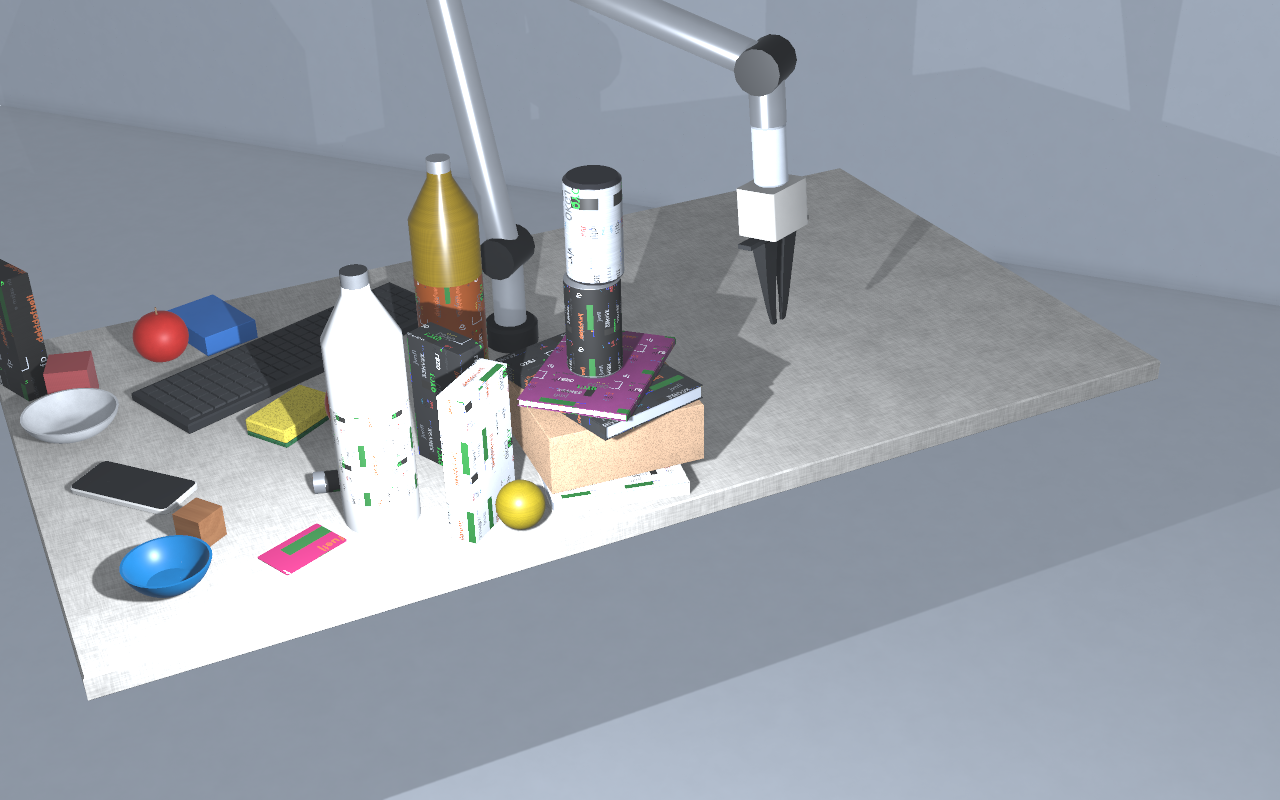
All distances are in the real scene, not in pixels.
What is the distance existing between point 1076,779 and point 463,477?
1513 mm

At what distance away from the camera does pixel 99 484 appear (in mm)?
1886

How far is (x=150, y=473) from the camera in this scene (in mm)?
1905

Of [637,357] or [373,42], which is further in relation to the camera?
[373,42]

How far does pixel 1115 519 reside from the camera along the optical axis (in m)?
3.45

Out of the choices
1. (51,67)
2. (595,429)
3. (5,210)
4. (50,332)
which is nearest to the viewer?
(595,429)

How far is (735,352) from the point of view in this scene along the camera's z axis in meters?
2.16

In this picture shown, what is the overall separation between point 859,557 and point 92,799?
61.91 inches

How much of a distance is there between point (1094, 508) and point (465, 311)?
193.8cm

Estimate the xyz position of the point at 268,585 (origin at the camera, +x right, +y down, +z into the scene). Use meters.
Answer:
(-0.402, 0.201, 1.719)

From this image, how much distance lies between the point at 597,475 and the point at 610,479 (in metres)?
0.02

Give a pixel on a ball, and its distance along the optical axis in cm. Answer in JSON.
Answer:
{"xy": [520, 504], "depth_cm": 176.6}

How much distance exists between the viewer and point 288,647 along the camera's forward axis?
10.243 ft

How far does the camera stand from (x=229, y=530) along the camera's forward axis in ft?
5.95

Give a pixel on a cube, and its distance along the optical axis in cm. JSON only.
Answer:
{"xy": [200, 521], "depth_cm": 176.0}

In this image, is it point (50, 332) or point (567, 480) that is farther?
point (50, 332)

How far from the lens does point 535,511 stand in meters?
1.77

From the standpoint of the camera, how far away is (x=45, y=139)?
18.430 ft

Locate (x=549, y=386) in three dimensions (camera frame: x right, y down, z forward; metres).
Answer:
(-0.105, -0.016, 1.840)
